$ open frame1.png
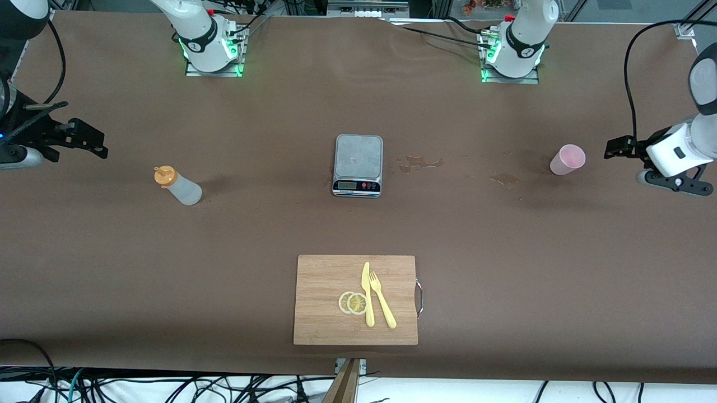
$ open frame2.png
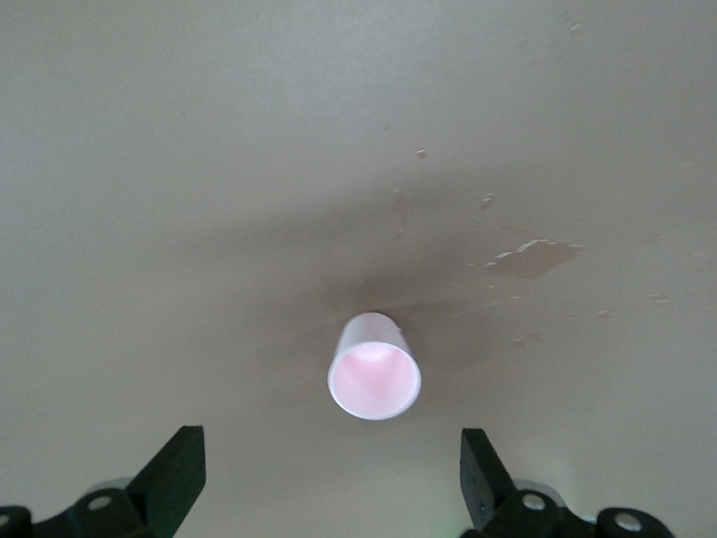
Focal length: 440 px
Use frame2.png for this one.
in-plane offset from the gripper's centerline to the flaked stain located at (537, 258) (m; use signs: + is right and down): [0.179, -0.055]
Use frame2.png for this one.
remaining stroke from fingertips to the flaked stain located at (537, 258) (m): 0.260
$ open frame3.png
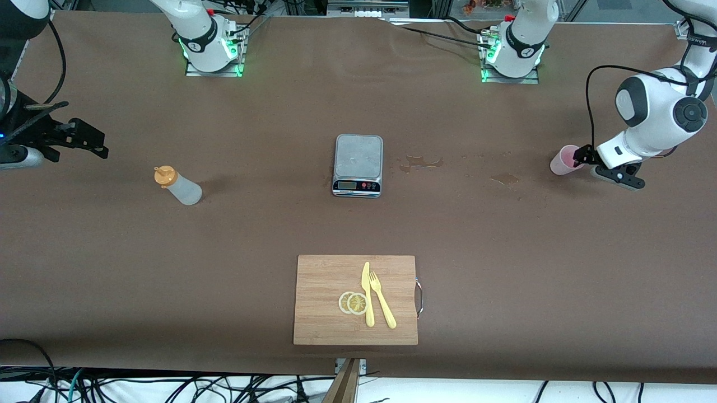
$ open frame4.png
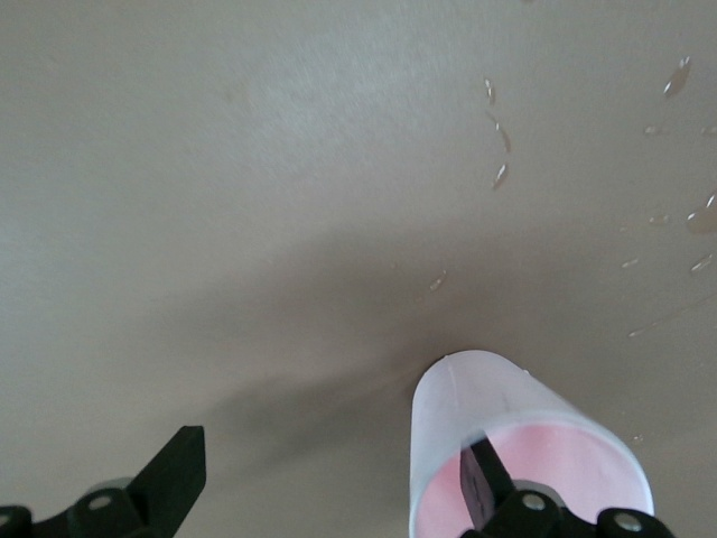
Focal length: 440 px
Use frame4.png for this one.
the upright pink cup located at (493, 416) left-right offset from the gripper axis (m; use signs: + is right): 0.055
